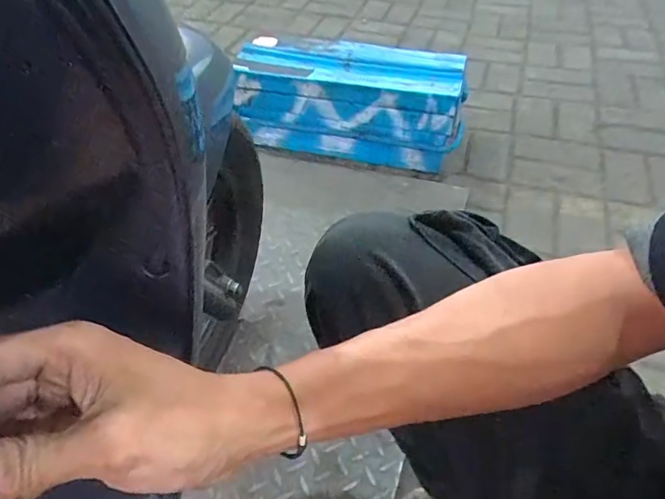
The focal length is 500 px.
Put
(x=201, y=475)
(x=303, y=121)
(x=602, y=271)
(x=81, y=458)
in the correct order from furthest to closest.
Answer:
(x=303, y=121) > (x=602, y=271) > (x=201, y=475) > (x=81, y=458)

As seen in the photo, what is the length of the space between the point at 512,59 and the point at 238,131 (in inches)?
51.35

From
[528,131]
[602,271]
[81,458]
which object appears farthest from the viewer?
[528,131]

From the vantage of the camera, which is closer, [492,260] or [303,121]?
[492,260]

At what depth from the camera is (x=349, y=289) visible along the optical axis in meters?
0.35

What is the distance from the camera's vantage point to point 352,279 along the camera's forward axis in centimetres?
35.0

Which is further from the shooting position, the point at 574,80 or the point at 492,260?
the point at 574,80

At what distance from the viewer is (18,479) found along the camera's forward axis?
0.654 feet

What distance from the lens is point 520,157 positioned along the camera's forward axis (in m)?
1.25

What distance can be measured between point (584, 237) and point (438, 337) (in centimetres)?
92.7

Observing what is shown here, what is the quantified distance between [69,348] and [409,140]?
1028mm

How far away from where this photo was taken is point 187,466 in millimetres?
217

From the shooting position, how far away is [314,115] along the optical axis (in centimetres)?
118.5

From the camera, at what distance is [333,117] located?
1.18m

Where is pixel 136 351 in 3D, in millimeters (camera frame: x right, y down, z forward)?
(-93, 48, 237)

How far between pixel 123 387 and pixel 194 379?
0.102 feet

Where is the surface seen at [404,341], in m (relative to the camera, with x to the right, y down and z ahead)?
(0.041, 0.052, 0.282)

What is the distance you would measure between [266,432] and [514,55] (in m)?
1.74

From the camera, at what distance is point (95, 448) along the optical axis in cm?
20.0

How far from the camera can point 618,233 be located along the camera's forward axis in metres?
1.06

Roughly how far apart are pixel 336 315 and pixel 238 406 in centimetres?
13.5

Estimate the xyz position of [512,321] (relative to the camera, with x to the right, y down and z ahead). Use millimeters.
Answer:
(107, 43, 293)
